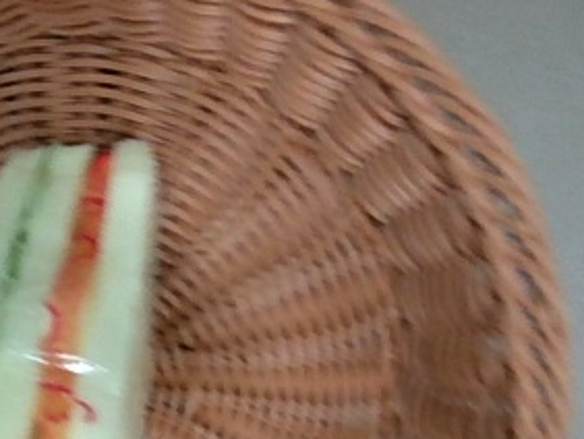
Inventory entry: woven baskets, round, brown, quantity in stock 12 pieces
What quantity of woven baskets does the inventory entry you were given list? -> 12 pieces
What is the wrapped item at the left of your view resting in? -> It is resting in a brown woven basket.
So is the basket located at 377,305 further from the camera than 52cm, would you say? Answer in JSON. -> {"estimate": false}
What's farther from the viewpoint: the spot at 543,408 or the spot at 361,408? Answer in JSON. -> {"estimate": "spot at 361,408"}
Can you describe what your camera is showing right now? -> A brown woven basket on a grey surface holds what looks like a plastic-wrapped sandwich, partly cut off at the left edge.
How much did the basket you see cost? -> The photo can't tell me that.
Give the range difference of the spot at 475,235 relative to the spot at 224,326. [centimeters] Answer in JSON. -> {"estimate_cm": -3.5}
